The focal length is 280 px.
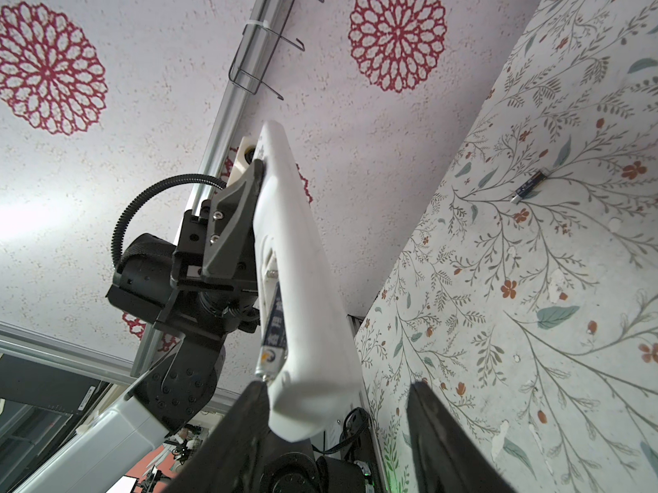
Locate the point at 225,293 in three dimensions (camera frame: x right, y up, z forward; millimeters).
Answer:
(-84, -35, 228)

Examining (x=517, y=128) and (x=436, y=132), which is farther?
(x=436, y=132)

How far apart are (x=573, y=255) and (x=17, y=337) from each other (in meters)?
0.897

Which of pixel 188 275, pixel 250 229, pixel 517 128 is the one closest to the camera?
pixel 250 229

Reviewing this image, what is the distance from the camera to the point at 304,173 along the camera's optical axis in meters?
0.522

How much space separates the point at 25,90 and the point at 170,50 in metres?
0.235

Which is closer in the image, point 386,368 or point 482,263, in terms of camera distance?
point 482,263

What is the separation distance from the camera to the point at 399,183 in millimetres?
539

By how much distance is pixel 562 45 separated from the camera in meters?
0.315

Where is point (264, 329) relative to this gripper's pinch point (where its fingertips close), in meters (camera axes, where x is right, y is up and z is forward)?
(-0.031, 0.014, 0.029)

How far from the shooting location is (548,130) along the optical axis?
28.9cm

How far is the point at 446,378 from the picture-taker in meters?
0.296

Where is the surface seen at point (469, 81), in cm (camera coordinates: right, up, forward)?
(25.7, 28.4, 48.9)

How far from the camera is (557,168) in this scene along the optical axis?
0.863ft

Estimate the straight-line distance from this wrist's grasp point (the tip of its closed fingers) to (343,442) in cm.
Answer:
38.1

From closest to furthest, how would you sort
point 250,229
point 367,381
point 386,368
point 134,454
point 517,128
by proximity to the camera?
1. point 250,229
2. point 134,454
3. point 517,128
4. point 386,368
5. point 367,381

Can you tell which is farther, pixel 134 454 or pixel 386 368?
pixel 386 368

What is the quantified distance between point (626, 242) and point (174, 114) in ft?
1.931

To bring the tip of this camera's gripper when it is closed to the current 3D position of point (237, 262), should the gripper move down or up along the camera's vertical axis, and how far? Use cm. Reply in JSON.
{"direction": "up", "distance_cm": 3.8}

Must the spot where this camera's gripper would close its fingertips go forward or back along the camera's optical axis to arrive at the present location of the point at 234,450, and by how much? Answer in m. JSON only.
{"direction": "back", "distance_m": 0.027}

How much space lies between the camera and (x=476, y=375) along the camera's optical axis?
26.3 centimetres

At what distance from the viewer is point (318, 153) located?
51.2cm

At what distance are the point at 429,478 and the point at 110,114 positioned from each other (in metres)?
0.611

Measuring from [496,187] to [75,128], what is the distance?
2.138ft

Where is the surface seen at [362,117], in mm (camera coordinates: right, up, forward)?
(61, 222, 498)

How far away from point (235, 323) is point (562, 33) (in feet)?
1.627

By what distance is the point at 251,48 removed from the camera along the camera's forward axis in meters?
0.426
